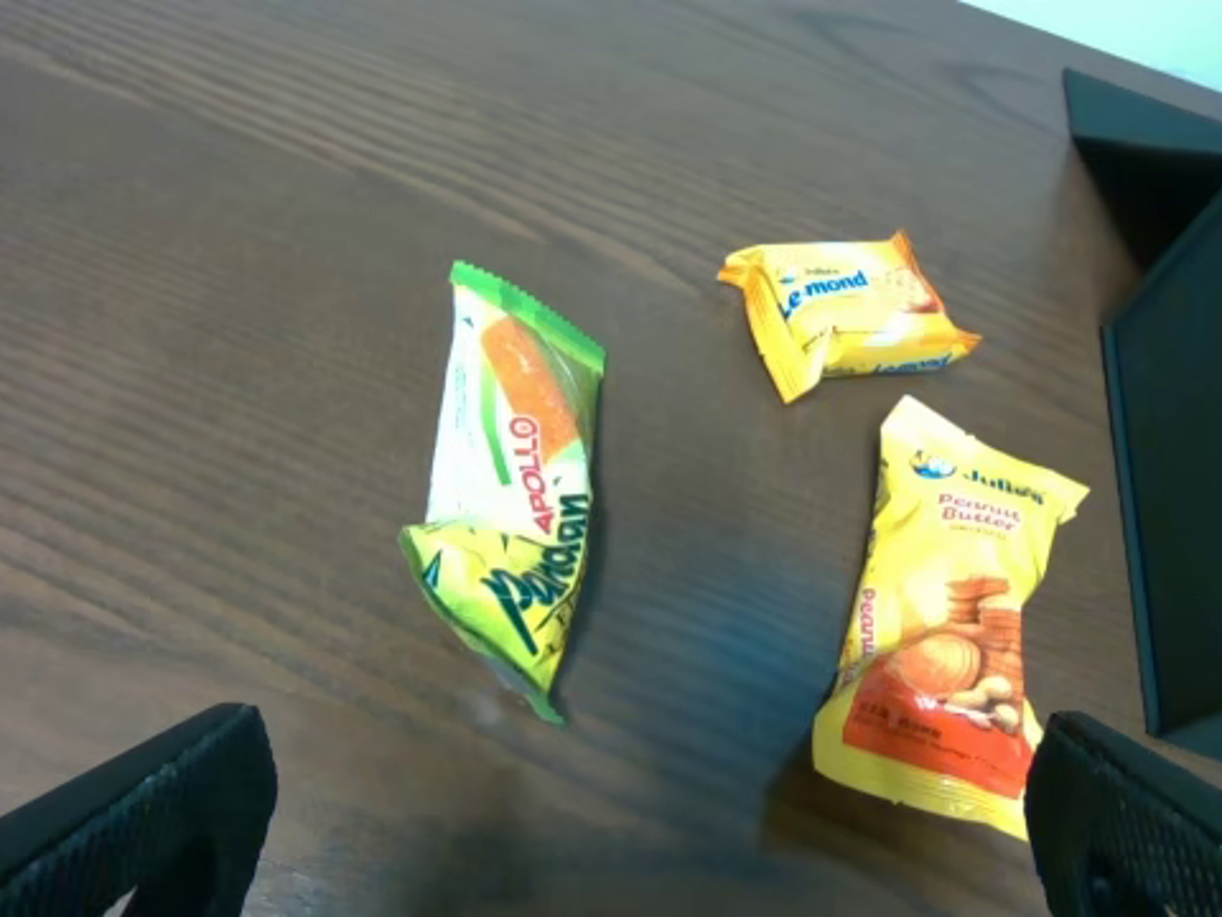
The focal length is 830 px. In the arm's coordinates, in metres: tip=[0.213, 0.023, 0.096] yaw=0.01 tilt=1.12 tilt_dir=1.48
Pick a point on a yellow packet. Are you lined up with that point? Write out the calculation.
Yellow packet: pixel (925, 722)
Going straight down, the gripper lands at: (537, 907)
Error right in the image ~ 0.087 m
Error up in the image ~ 0.039 m
Image right, in the arm's axes = (cos(yaw), sin(yaw)) = (cos(0.01), sin(0.01)) = (1.000, 0.010)
Image up, in the arm's axes = (-sin(yaw), cos(yaw)) = (-0.010, 1.000)
Move = error right * image right + error up * image up = 0.087 * (1.000, 0.010) + 0.039 * (-0.010, 1.000) = (0.087, 0.040) m
New position = tip + move = (0.213, 0.023) + (0.087, 0.040) = (0.300, 0.063) m
Distance to move = sqrt(0.087**2 + 0.040**2) = 0.096 m
Lined up (within 0.02 m)? 0.096 >= 0.02, so no
